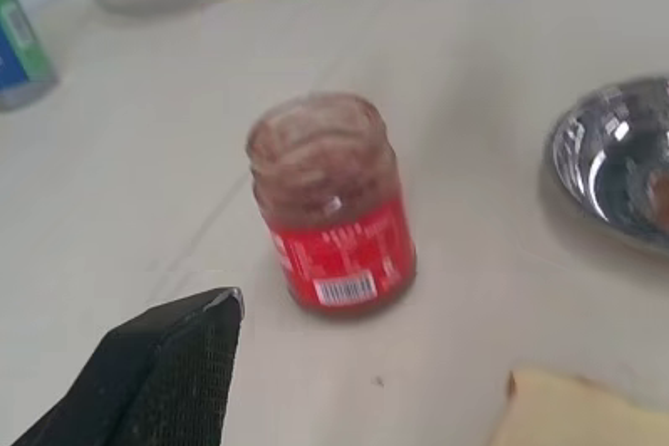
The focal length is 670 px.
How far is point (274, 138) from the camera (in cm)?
24.0
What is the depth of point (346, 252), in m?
0.251
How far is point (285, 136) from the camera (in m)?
0.240
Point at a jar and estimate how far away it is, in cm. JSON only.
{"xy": [324, 160], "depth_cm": 23.4}
